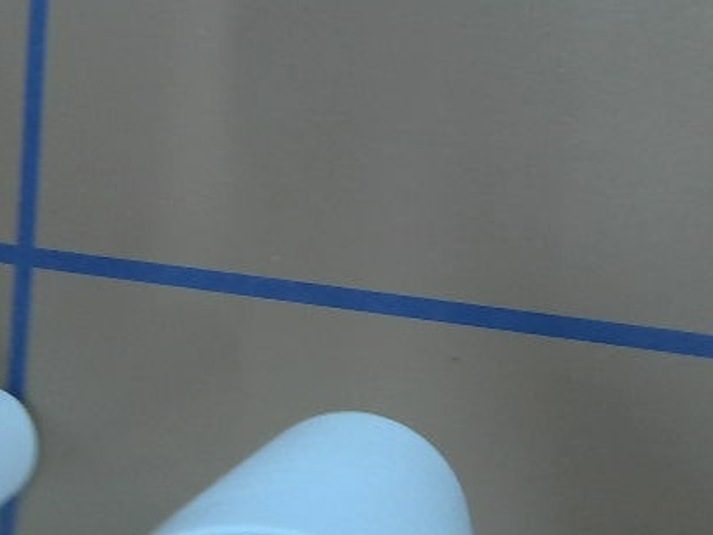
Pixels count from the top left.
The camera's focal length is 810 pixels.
What's the straight distance from the point at [563, 88] over to the point at [7, 375]? [cm]
30.5
What's farther from the viewpoint: the point at [7, 375] or the point at [304, 528]?
point at [7, 375]
Depth of the point at [63, 207] from the viewer? [cm]
40.5
Estimate depth: the point at [519, 303]. [cm]
35.7
